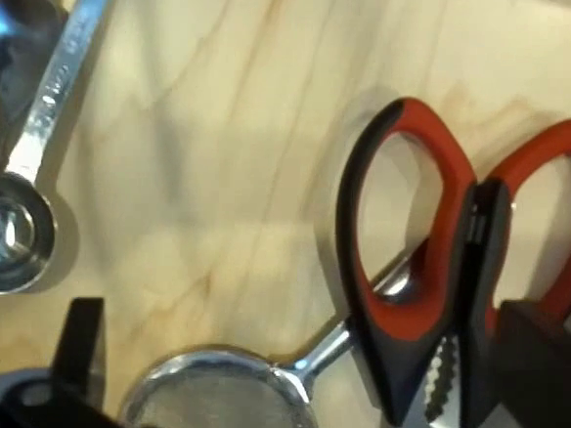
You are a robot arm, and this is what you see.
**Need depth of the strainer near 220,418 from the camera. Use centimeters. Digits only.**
27.4

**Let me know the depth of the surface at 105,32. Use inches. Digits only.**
10.2

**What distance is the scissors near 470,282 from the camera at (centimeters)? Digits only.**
26.2

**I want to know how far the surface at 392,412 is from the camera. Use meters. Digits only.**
0.266

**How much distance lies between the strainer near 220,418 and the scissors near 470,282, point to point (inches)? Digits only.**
4.1

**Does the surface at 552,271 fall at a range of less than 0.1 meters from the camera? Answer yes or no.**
no

